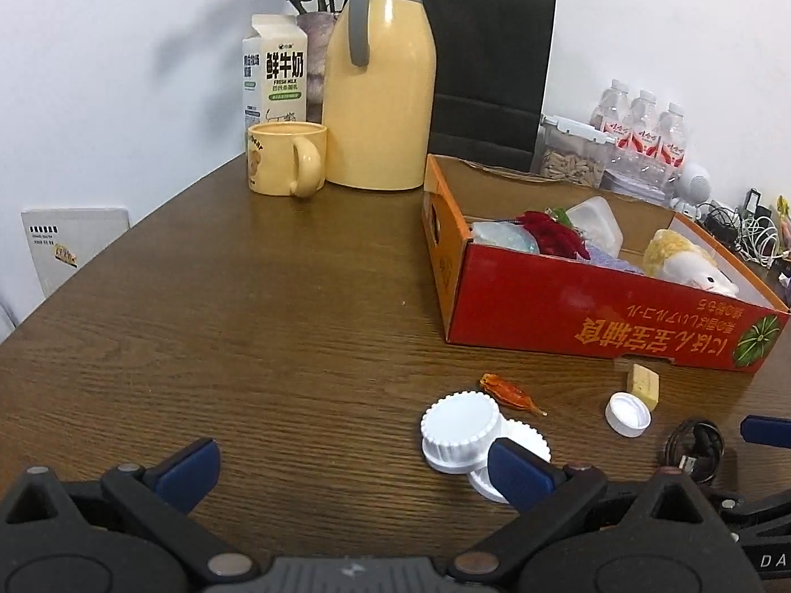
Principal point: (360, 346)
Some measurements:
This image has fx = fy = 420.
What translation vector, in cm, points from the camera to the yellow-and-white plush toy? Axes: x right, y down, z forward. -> 28.4, -7.2, 29.3
